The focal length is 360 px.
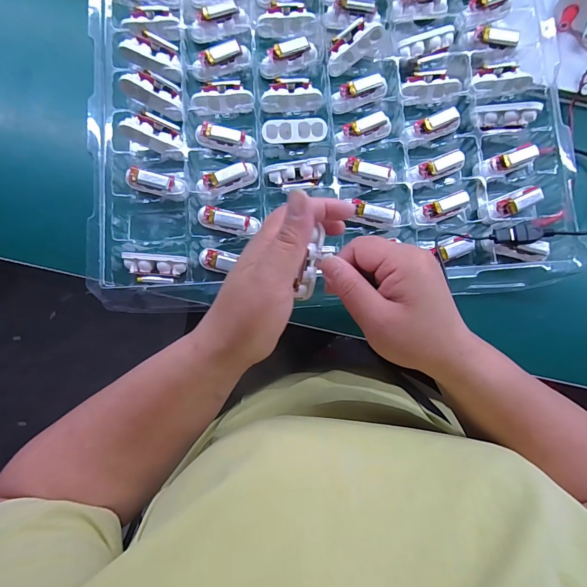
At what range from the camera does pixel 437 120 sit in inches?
13.73

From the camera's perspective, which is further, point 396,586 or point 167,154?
point 167,154

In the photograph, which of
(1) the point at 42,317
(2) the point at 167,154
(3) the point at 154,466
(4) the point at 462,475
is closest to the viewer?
(4) the point at 462,475

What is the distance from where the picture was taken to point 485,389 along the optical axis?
0.25 metres

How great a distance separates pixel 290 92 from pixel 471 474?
370mm

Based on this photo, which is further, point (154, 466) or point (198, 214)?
point (198, 214)

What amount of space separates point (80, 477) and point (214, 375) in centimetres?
11.3

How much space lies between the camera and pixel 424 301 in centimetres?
22.9

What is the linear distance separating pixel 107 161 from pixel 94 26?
0.14m

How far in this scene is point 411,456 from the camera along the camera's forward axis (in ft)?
0.77

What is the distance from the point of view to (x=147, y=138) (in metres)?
0.35

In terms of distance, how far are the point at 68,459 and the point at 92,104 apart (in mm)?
314

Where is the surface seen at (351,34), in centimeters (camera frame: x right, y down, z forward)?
(5.9, -26.4, 36.2)

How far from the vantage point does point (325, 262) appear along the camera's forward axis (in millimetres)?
258

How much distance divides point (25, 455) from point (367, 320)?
0.26m

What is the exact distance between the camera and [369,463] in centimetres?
22.7

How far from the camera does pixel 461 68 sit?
1.170 ft

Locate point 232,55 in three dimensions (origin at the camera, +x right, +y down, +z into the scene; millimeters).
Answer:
(-62, -241, 360)

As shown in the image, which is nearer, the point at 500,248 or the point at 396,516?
the point at 396,516

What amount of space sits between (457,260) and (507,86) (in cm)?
18.2

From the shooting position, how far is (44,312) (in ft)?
3.37

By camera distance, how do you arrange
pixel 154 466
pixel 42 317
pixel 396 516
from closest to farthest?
pixel 396 516, pixel 154 466, pixel 42 317

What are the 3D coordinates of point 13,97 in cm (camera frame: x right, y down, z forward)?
(-29.1, -20.3, 36.9)
